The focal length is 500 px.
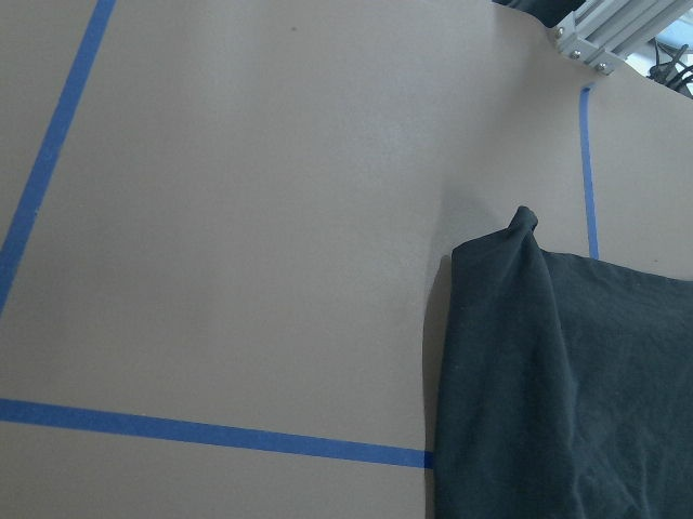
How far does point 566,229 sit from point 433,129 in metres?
0.139

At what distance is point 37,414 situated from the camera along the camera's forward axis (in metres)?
0.240

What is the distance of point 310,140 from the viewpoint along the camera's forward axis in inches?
13.65

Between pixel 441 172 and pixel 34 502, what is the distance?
31.9 centimetres

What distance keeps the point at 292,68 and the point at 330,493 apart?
11.05 inches

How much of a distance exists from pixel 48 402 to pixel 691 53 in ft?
2.993

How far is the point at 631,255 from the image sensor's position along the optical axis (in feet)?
1.433

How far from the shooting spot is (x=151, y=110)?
12.19 inches

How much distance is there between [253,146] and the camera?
329 millimetres

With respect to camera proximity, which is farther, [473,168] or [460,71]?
[460,71]

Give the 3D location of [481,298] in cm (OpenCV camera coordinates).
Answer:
(8.9, 2.4, 33.4)

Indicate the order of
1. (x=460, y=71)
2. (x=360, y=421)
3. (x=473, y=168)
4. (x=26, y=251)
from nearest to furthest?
(x=26, y=251), (x=360, y=421), (x=473, y=168), (x=460, y=71)

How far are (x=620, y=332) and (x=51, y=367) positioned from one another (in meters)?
0.385

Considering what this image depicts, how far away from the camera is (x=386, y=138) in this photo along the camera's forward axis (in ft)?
1.221

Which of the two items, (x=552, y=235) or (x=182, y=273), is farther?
(x=552, y=235)

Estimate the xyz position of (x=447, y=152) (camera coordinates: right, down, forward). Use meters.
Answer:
(0.078, -0.085, 0.391)

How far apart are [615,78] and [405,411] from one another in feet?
1.354

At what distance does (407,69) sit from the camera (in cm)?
40.2

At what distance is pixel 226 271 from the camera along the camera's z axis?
297mm

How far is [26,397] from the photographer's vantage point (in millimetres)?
241

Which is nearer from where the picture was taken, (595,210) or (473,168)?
(473,168)

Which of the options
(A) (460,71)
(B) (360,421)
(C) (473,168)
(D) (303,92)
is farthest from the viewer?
(A) (460,71)

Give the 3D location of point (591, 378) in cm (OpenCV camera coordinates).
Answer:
(17.7, 8.5, 36.5)
